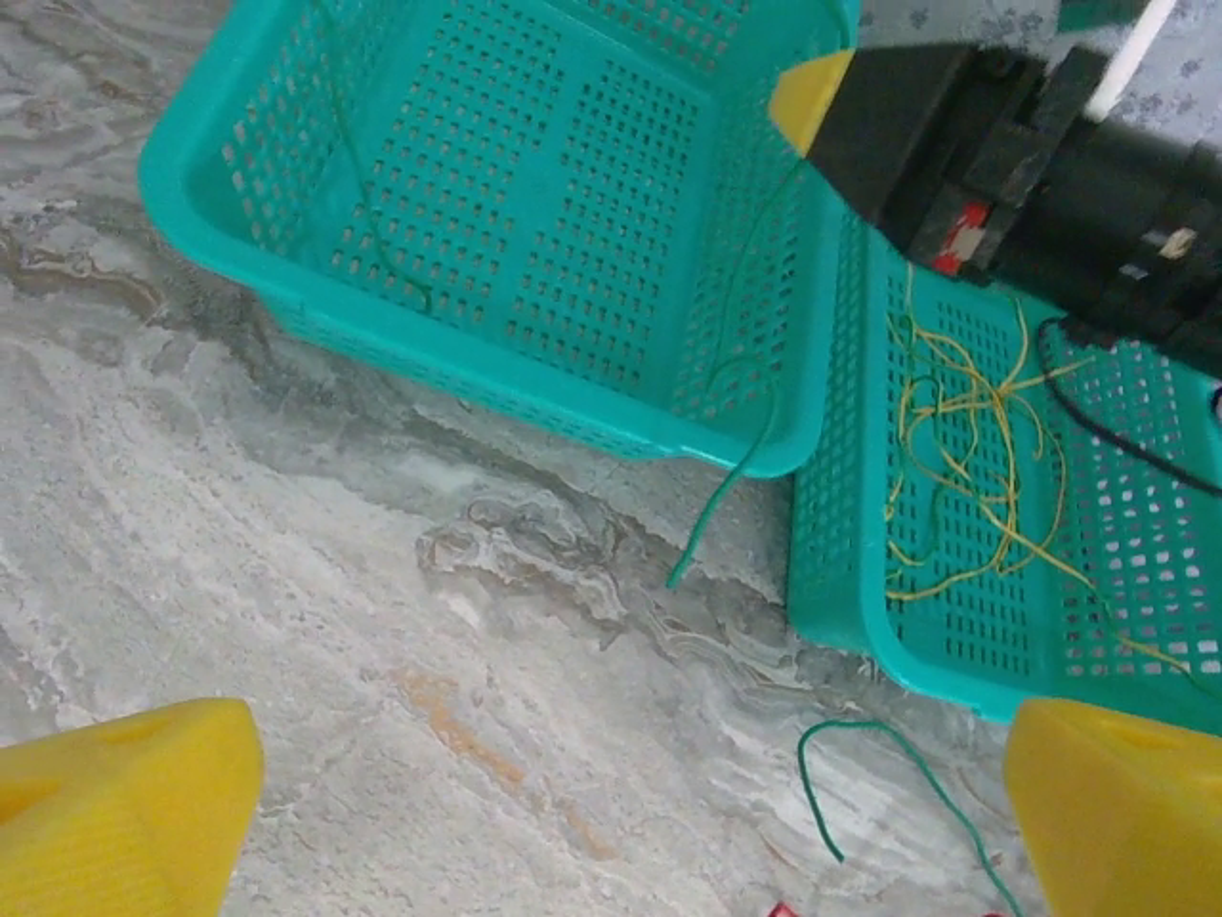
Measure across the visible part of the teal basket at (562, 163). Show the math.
True size ≈ 27.9 cm
Edges: (144, 196), (837, 241)
Apparent size = √((837 − 144)² + (241 − 196)²) = 694 px
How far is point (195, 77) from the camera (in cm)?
25.2
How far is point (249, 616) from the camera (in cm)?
29.9
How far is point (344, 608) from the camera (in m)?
0.315
